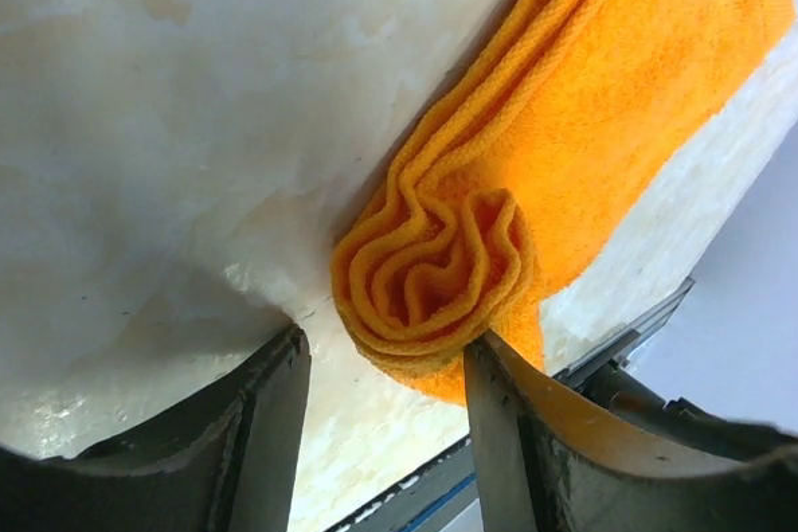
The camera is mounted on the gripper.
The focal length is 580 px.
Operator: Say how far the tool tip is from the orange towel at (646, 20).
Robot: 111 millimeters, roughly.
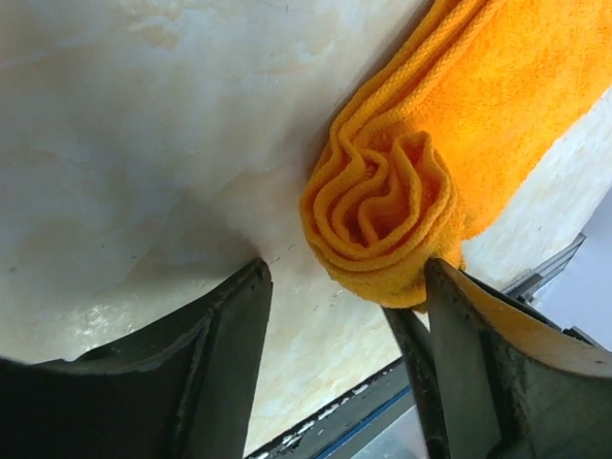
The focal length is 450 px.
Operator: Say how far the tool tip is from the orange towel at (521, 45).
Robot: 106 millimeters, roughly.
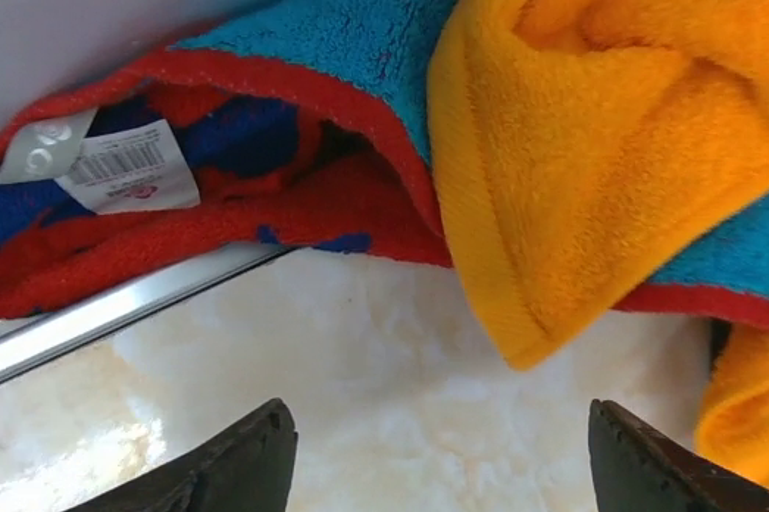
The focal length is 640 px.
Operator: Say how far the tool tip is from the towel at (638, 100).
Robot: 84 millimeters, roughly.
